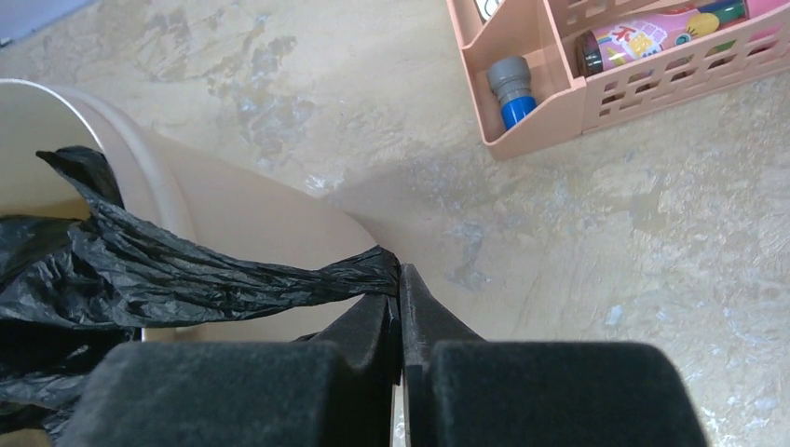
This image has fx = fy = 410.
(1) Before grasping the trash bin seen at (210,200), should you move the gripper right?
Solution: No.
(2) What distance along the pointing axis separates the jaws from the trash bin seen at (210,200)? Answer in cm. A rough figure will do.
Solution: Roughly 3 cm.
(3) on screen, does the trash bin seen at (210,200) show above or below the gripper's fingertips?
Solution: Above.
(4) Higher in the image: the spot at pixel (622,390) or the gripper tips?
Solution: The gripper tips.
